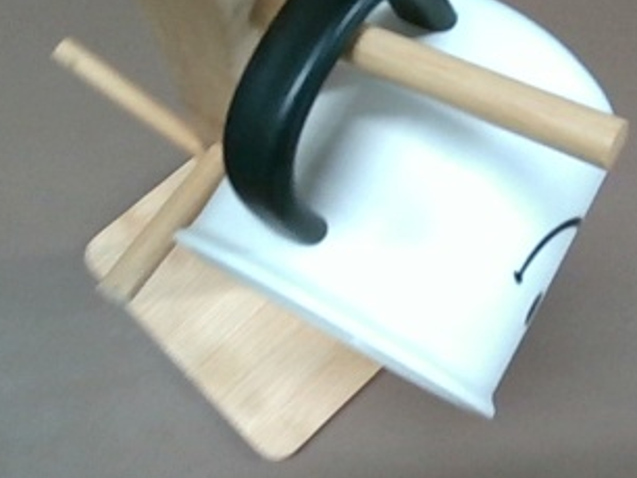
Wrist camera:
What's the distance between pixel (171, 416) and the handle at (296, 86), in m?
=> about 0.338 metres
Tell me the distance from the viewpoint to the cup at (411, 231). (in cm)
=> about 17.8 centimetres
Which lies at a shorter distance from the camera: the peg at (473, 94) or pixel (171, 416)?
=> the peg at (473, 94)
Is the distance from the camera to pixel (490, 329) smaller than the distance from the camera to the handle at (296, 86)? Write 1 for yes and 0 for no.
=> 0
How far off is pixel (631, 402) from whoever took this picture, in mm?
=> about 447 millimetres
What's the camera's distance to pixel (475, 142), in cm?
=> about 17.9 centimetres
